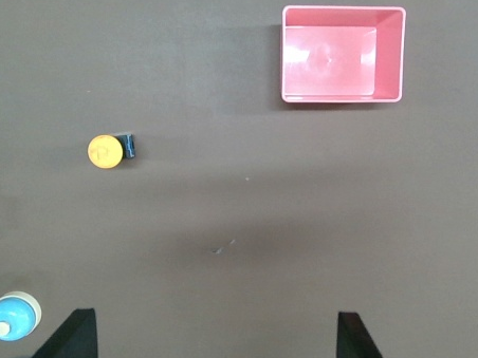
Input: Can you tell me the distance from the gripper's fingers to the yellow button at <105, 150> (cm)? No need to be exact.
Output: 35 cm.
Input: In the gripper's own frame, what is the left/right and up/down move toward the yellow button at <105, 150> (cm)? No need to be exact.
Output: 15 cm left; 5 cm up.
